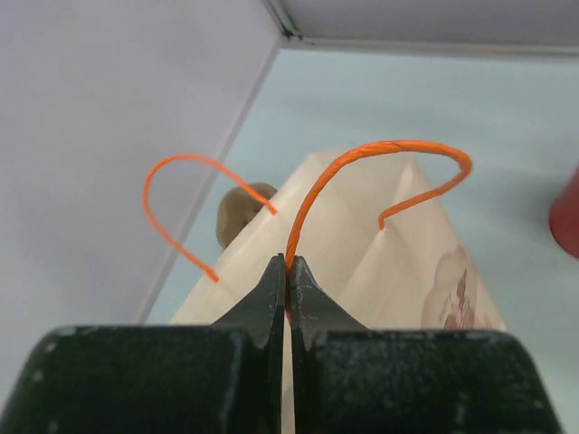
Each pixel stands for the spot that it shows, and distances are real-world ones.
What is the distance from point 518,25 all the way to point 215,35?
0.484 m

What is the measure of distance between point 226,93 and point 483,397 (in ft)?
2.324

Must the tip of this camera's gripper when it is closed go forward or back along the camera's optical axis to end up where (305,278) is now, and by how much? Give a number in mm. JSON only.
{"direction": "back", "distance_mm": 39}

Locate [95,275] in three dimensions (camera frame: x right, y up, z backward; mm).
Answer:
(-317, -89, -563)

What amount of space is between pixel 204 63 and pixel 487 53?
0.457 meters

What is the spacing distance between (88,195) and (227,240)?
0.215 metres

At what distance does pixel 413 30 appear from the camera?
600 millimetres

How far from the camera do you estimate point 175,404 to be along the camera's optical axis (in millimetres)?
30

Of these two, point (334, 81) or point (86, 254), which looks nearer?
point (86, 254)

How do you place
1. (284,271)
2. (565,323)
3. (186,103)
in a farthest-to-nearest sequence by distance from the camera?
(186,103) → (565,323) → (284,271)

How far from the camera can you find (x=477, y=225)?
1.478ft

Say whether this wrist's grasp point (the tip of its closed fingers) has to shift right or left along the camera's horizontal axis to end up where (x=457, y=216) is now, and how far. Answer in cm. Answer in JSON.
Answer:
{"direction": "right", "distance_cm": 21.9}

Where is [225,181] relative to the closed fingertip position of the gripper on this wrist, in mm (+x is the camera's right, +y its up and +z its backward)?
(-123, 90, -510)

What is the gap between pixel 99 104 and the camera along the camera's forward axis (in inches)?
19.50

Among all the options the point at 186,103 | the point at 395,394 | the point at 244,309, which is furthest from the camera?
the point at 186,103

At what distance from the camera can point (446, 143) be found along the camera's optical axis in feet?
1.652

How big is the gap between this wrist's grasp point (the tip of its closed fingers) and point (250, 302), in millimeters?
58

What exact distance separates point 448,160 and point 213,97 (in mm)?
424

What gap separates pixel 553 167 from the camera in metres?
0.435

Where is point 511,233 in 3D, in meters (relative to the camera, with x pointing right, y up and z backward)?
(0.269, -0.017, -0.431)

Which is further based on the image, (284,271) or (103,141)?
(103,141)

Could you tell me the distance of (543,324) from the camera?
389mm

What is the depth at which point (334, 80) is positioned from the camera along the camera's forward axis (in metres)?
0.628

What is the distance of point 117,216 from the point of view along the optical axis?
1.853 feet

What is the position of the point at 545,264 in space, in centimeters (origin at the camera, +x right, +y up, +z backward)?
(29.4, -5.2, -40.7)

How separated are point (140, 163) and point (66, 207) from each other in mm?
129
